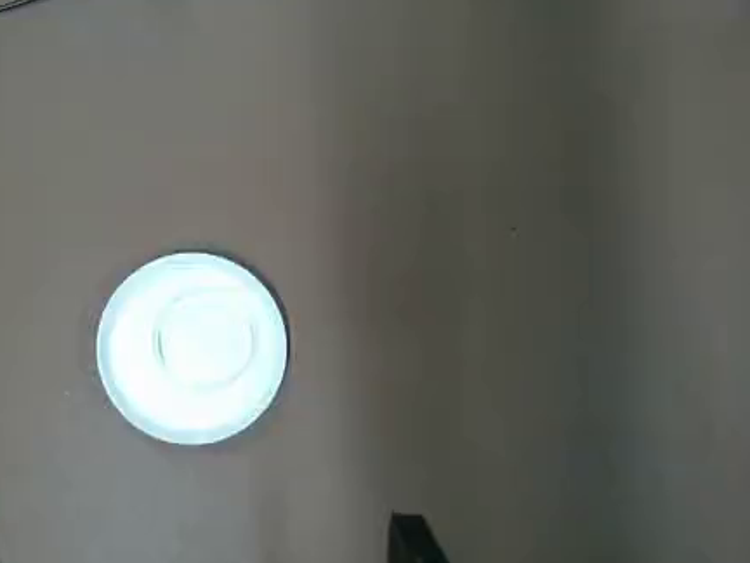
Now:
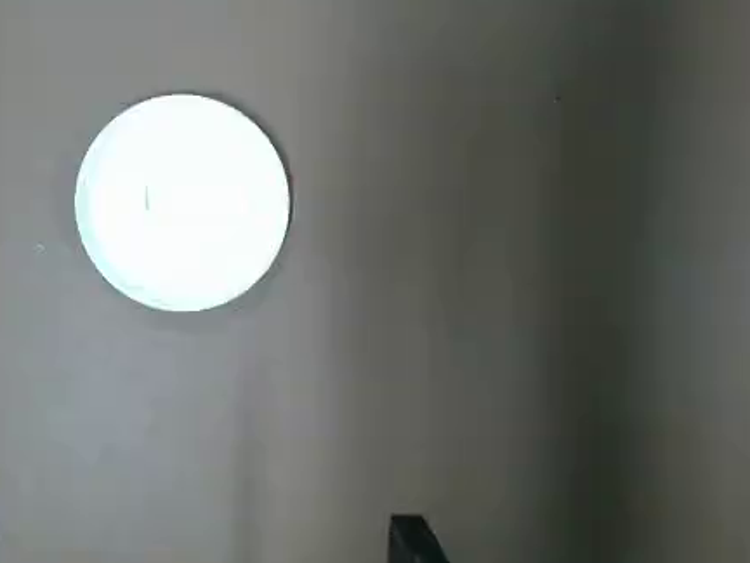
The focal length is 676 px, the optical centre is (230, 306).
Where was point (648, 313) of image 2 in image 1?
[627, 420]
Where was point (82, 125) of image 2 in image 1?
[101, 283]
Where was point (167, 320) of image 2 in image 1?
[184, 453]
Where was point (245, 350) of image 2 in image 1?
[257, 476]
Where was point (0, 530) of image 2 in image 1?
out of view
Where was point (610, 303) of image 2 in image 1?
[590, 412]
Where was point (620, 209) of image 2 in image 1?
[587, 326]
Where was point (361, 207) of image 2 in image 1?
[353, 339]
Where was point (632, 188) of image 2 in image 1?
[595, 307]
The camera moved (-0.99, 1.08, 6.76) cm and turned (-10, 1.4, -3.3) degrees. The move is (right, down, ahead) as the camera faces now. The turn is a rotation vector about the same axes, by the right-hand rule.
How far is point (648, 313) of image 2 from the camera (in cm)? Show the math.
In image 1: (627, 420)
Lens distortion: small
With the camera's turn undone = (627, 420) rotated by (10, -1.4, 3.3) degrees = (595, 322)
Parallax in x = 595 - 648 = -53 px
Pixels from centre = 595 - 230 = 365 px
Depth = (focal length · move right - pixels from centre · move ahead) / parallax = (676 · (-0.99) - 365 · 6.76) / (-53) = (-669.24 - 2467.4) / (-53) = -3136.64 / (-53) = 59.2 cm
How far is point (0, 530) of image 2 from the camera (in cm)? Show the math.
In image 1: out of view, so can't triangulate
Estimated depth ≈ 63.4 cm
